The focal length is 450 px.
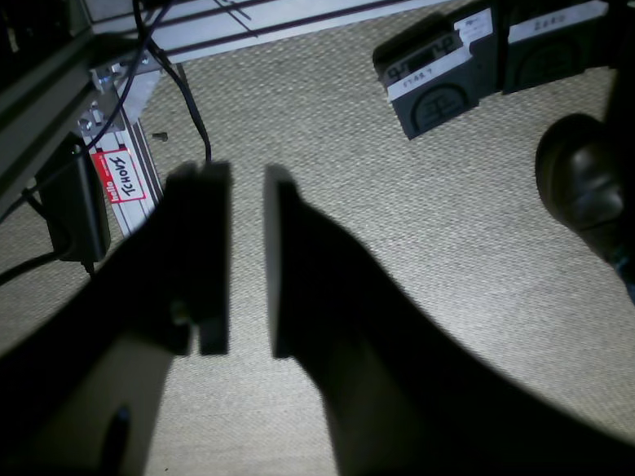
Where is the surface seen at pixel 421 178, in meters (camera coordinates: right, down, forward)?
(0.164, -0.097, 0.761)

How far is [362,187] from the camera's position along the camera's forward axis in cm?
75.1

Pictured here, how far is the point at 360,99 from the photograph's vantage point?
26.43 inches

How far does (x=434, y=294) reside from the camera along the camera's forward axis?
906mm

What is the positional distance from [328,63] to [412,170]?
226mm

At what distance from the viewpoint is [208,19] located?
1.178 ft

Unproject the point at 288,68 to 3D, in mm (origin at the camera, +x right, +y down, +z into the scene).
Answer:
(-43, -242, 628)

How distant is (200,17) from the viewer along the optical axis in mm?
357

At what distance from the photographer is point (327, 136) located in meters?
0.695

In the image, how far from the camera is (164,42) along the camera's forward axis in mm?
365

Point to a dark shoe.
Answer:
(580, 178)

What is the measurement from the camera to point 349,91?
2.173 feet
